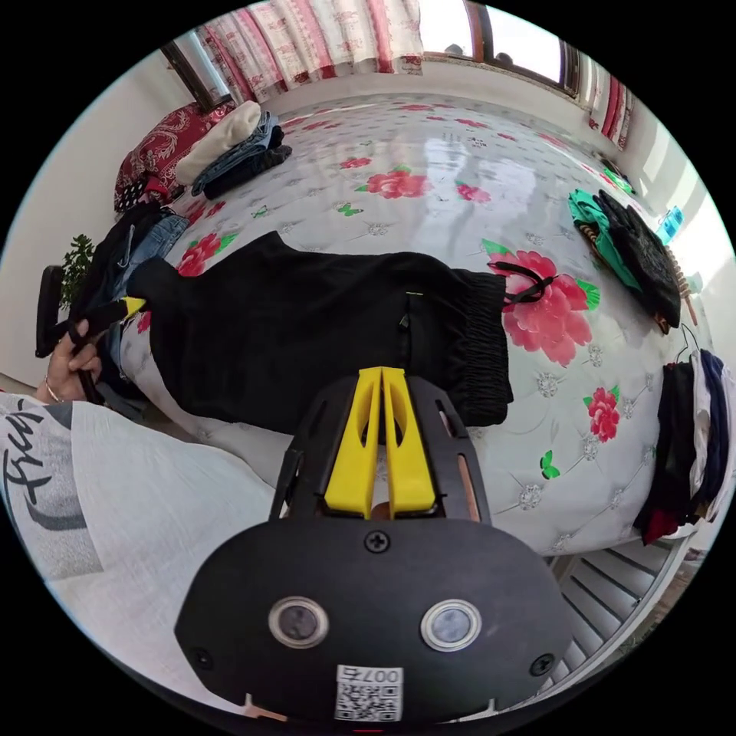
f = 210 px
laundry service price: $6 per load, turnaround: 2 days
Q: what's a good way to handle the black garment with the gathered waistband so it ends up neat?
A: smooth it flat, then fold
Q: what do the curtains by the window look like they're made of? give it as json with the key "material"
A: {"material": "fabric"}
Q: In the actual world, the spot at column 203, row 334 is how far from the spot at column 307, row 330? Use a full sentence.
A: The Euclidean distance from the spot at column 203, row 334 to the spot at column 307, row 330 measures 19.2 centimeters.
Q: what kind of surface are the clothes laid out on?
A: a shiny, flower-patterned padded surface
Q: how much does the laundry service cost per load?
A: it costs $6 per load.
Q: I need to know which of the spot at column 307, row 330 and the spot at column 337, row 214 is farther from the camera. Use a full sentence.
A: Ranking the spot at column 307, row 330 and the spot at column 337, row 214 by depth, the farther comes out as the spot at column 337, row 214.
